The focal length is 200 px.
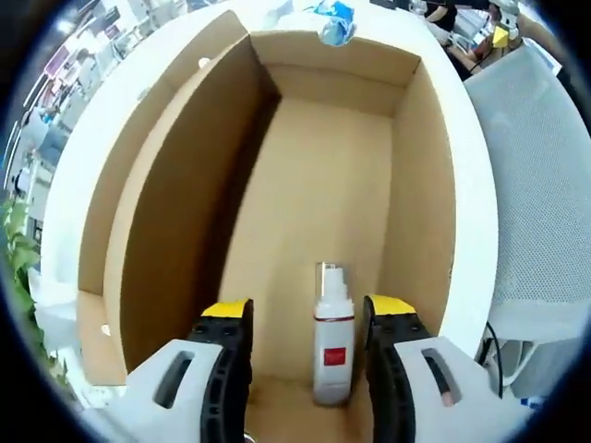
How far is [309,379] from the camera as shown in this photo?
4.95 inches

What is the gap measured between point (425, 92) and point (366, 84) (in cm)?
6.7

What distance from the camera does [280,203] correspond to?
164 millimetres

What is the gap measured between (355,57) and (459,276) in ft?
0.570

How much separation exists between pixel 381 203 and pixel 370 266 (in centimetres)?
5.6

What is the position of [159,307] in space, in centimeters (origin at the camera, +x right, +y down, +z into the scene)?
(-9.5, 6.2, 9.1)

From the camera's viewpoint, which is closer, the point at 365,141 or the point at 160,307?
the point at 160,307

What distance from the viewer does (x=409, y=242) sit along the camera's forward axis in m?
0.110

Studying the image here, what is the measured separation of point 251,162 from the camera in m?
0.174

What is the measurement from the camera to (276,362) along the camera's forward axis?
13.2 cm

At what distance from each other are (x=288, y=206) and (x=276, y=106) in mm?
115

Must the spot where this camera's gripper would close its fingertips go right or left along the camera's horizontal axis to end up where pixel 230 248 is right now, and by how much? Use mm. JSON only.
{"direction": "left", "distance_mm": 60}

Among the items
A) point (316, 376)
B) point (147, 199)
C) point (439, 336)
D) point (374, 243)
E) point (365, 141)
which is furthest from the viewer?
point (365, 141)

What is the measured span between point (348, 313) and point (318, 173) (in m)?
0.117

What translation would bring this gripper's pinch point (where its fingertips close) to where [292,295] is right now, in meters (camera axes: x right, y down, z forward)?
(-0.007, 0.014, 0.022)

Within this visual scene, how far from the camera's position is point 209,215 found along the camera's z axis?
0.467 ft

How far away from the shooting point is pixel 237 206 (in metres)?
0.164

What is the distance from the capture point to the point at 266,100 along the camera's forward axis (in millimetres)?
185

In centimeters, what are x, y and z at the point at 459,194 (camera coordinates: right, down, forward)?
(7.2, -0.9, 6.9)

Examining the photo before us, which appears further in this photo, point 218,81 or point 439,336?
point 218,81

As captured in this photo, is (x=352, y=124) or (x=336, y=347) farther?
(x=352, y=124)

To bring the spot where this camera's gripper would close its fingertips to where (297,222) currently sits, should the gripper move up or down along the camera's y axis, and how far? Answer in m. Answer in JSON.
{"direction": "up", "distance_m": 0.043}

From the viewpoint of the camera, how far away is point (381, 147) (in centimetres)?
17.8

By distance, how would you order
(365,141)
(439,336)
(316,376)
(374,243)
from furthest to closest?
1. (365,141)
2. (374,243)
3. (316,376)
4. (439,336)

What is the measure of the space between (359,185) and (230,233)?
120mm

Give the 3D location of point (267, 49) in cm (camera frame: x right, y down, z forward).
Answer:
(-3.3, -14.8, 12.7)

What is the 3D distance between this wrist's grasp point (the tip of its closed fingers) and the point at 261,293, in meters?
0.041
